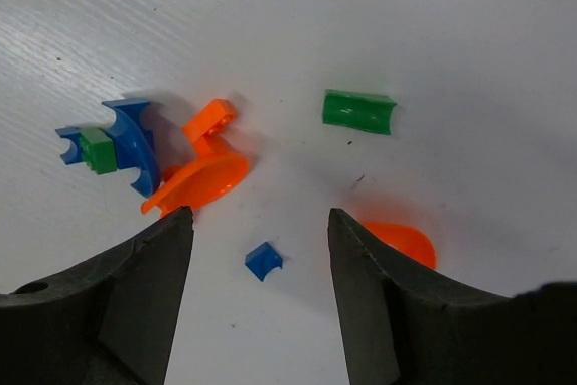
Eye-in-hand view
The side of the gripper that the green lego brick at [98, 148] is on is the left.
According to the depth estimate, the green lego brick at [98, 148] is 7.2 inches from the camera.
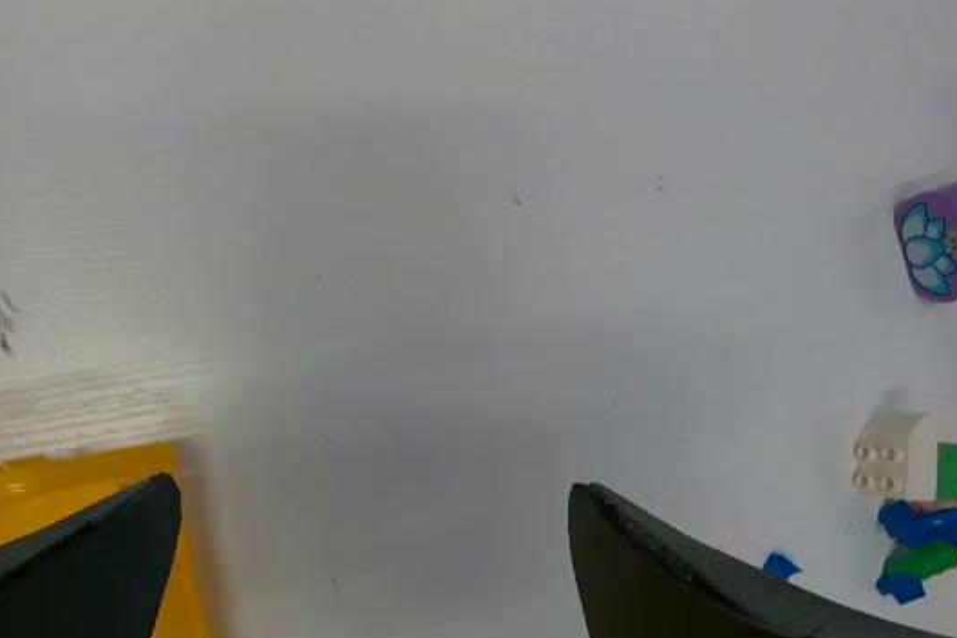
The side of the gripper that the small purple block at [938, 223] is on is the right.
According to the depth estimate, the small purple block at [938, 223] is 15.2 inches from the camera.
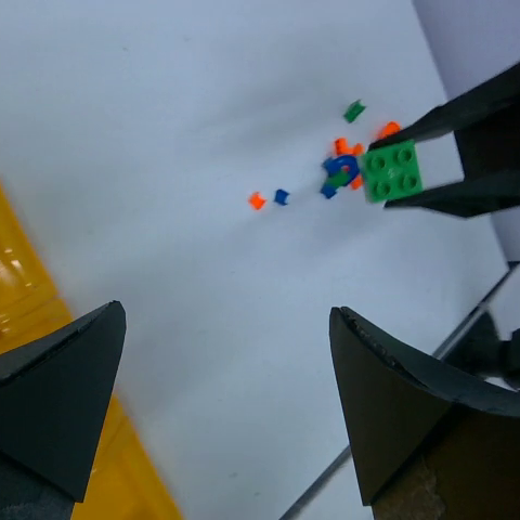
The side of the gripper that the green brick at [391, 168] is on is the right.
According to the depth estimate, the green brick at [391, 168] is 10.0 inches from the camera.
